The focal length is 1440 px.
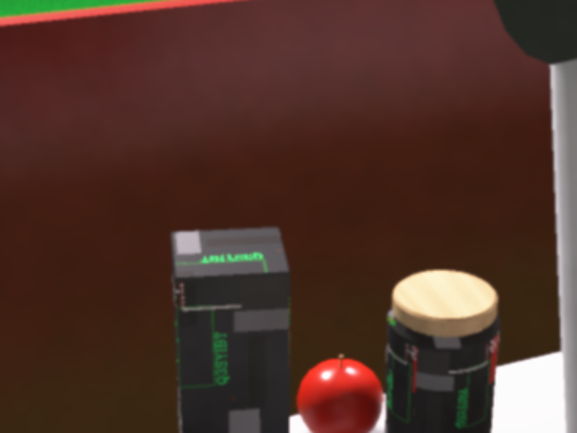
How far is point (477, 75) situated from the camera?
4.830 ft

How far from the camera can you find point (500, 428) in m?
1.102

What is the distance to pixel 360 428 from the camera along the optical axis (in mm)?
1061

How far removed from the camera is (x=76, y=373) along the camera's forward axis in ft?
4.697

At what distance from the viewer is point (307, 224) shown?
4.807 feet

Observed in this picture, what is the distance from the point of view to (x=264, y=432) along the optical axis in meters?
0.970

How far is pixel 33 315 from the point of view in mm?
1387
